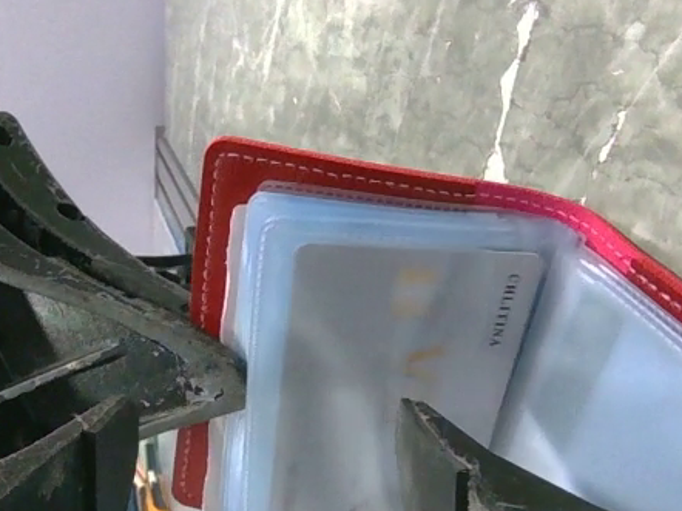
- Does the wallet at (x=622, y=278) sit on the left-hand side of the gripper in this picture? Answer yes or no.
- No.
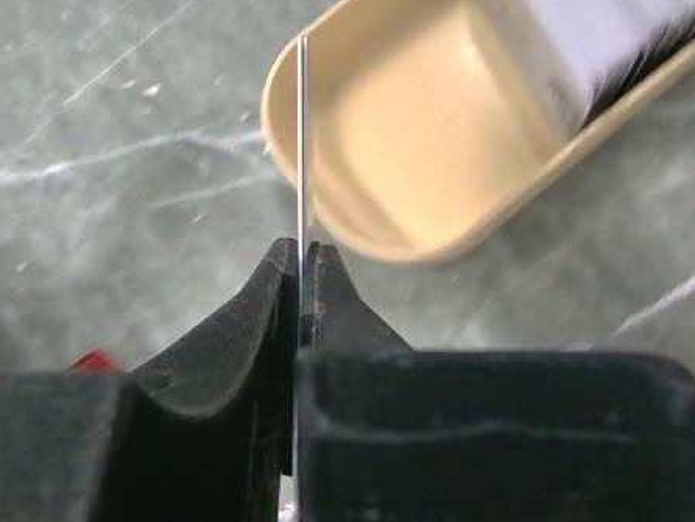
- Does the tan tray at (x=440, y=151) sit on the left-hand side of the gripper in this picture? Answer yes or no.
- No.
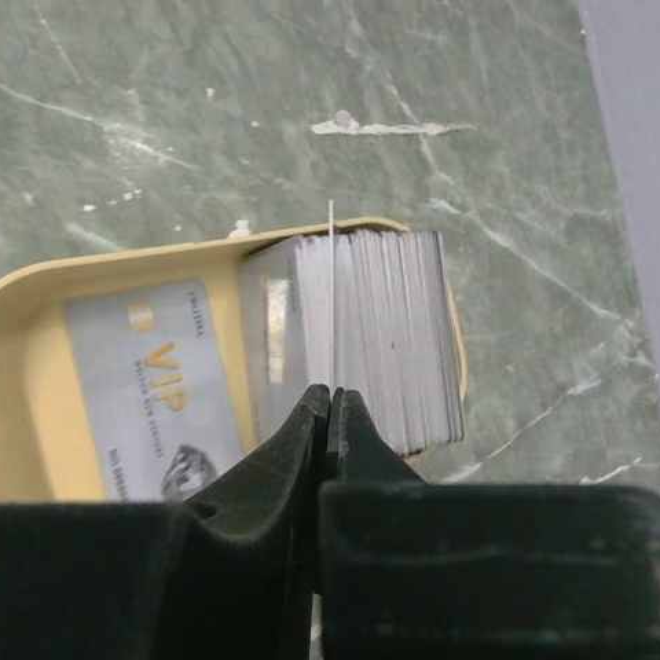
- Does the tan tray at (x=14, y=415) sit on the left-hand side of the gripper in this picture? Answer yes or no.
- Yes.
